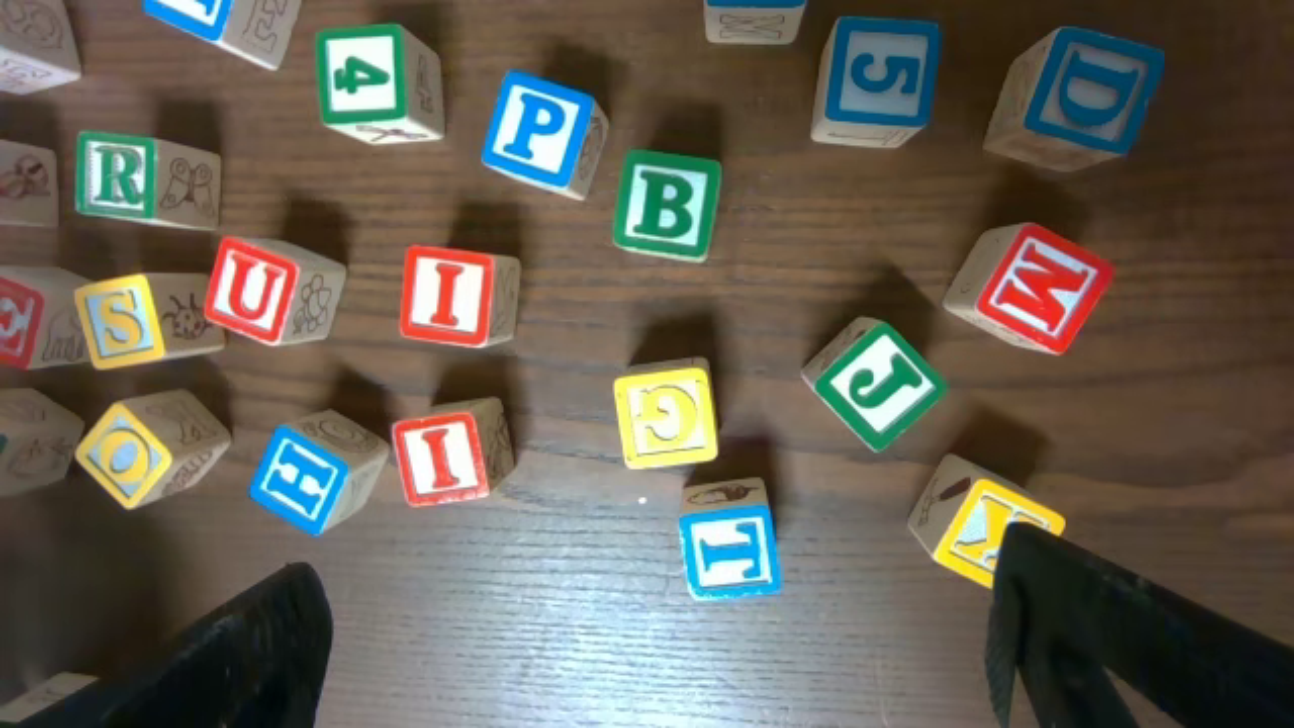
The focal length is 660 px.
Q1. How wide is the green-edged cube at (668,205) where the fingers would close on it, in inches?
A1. 1.2 in

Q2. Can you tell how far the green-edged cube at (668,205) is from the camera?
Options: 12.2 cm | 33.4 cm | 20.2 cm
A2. 20.2 cm

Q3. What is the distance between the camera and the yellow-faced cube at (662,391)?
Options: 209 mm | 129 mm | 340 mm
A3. 209 mm

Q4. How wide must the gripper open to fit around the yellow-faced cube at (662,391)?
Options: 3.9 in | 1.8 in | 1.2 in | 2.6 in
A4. 1.2 in

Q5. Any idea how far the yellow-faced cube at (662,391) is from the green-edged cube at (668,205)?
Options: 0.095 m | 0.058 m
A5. 0.058 m

